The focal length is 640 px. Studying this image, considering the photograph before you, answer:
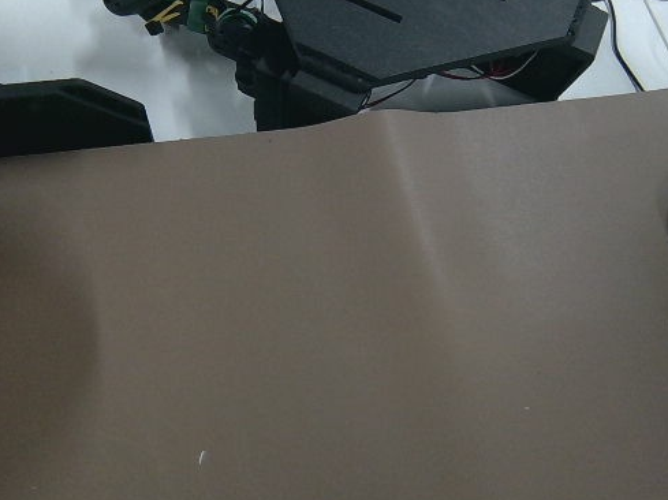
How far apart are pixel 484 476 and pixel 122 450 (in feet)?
0.66

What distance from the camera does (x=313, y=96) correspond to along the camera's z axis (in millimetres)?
443

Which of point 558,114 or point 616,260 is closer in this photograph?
point 616,260

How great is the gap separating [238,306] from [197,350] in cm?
3.5

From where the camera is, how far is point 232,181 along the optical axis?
41.8 centimetres

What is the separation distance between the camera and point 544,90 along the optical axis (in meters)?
0.57

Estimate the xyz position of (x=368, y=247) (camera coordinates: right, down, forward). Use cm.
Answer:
(2.2, -0.1, 40.9)

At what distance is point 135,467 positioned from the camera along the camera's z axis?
1.132ft

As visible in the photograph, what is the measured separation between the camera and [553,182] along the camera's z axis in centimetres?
44.5

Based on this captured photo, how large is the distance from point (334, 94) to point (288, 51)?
0.185ft

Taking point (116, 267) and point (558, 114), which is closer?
point (116, 267)

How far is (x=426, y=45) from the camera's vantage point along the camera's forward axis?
1.488 ft

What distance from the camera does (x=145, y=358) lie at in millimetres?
368

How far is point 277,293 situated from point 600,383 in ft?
0.68

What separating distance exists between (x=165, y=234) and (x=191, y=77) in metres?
0.23

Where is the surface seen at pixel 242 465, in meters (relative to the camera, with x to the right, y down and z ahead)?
(-0.050, 0.118, 0.351)

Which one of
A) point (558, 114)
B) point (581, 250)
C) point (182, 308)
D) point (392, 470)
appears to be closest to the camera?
point (392, 470)

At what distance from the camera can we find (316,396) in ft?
1.21

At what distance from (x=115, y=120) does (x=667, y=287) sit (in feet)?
1.24

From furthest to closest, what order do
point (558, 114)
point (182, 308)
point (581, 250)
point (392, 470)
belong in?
1. point (558, 114)
2. point (581, 250)
3. point (182, 308)
4. point (392, 470)

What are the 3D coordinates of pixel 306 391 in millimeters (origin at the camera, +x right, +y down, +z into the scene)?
(-16, 82, 370)

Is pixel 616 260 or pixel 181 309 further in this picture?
pixel 616 260

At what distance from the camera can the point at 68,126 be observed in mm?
402
